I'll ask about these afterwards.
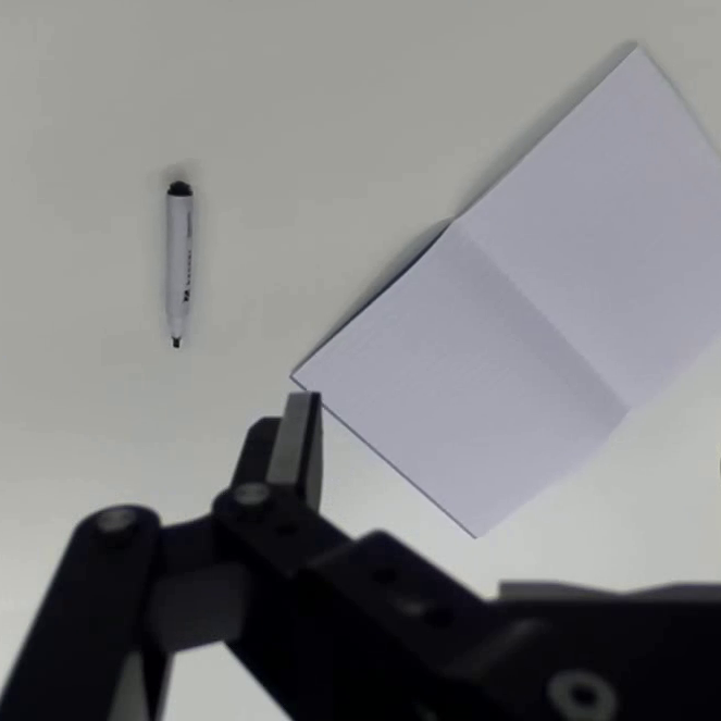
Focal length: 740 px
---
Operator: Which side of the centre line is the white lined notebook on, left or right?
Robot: Right.
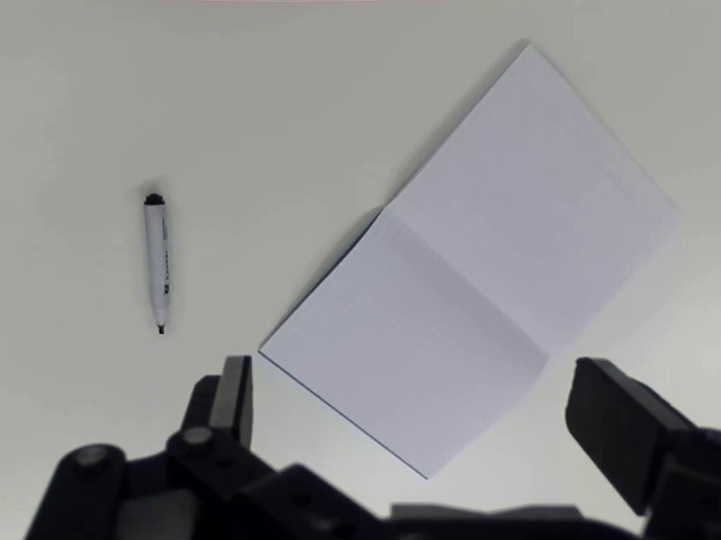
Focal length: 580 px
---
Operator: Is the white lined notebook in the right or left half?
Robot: Right.
